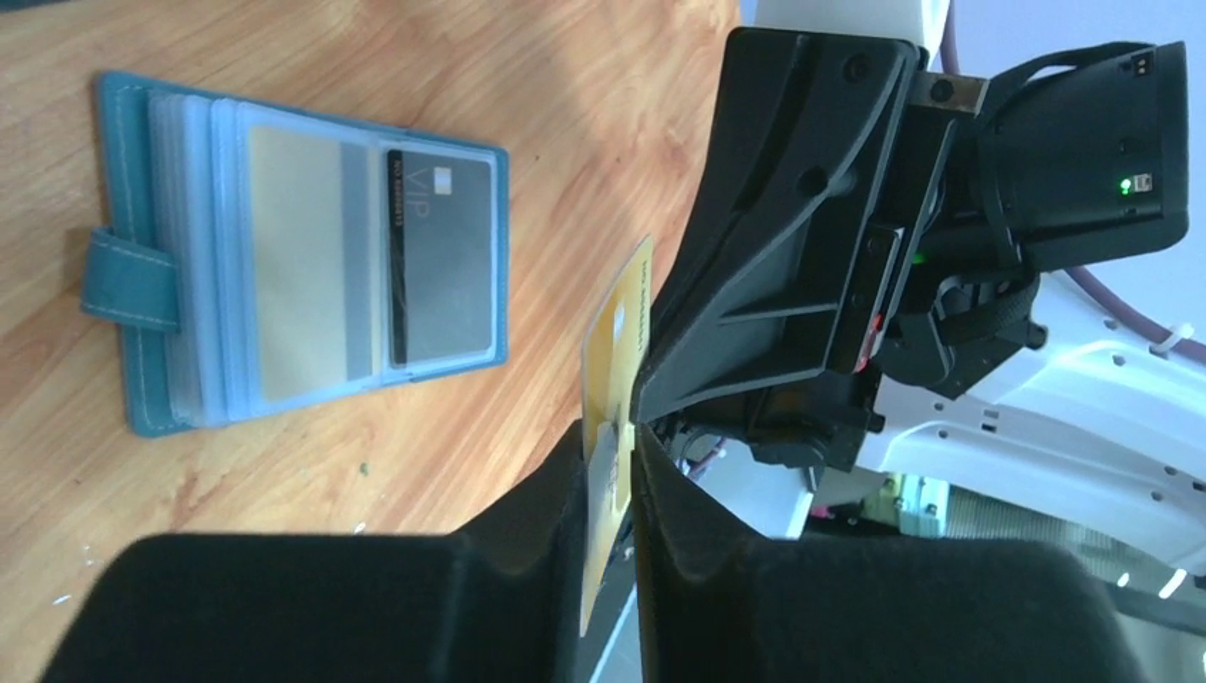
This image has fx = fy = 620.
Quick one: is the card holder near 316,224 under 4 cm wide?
No
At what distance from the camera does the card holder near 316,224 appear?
Approx. 20.4 cm
